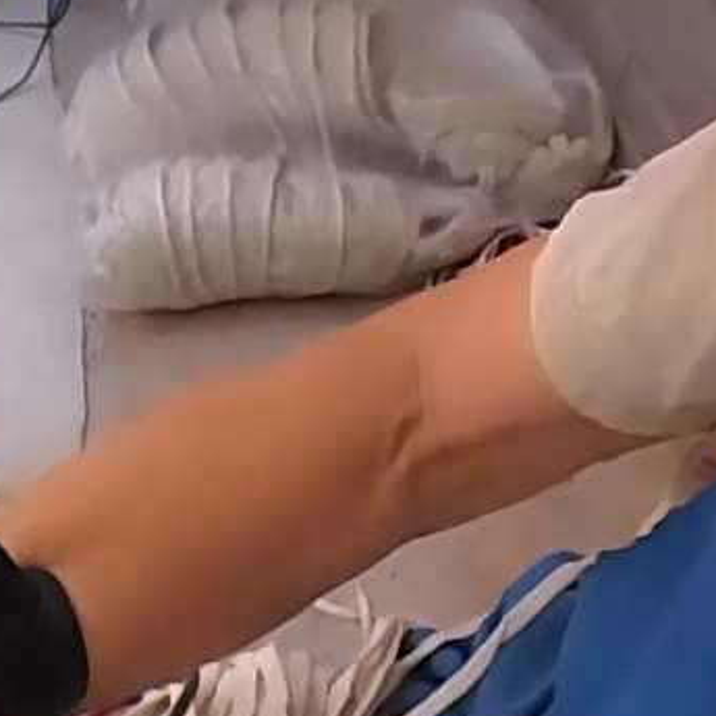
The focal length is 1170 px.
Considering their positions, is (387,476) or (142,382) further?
(142,382)

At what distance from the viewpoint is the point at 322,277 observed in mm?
1083

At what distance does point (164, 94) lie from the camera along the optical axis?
1107 mm

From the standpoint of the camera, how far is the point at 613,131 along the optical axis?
1.173 m

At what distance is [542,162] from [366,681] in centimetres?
77.9

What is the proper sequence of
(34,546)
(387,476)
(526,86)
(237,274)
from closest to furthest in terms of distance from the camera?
(34,546)
(387,476)
(237,274)
(526,86)

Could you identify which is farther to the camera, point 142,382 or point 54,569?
point 142,382

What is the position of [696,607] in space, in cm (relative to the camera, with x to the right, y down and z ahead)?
(8.3, 6.1, 29.8)

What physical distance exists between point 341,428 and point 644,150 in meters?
0.904

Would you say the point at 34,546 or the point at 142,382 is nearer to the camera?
the point at 34,546

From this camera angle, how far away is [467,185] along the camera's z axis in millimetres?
1155

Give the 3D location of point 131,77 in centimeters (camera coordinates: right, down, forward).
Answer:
(-22.0, -27.2, 110.9)

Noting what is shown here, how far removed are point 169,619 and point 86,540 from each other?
36 millimetres

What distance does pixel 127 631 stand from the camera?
0.958ft

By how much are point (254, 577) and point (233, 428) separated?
4.3 cm

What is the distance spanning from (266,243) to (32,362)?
0.964ft

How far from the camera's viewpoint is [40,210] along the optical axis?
1.185 m

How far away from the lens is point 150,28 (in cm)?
120.2

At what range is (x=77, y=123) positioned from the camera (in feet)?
3.775

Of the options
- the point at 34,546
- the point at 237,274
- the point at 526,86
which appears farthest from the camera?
the point at 526,86

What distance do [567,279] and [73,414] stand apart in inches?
36.35

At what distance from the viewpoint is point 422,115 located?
114.2 cm

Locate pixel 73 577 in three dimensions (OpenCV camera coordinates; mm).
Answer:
(-67, 52, 277)
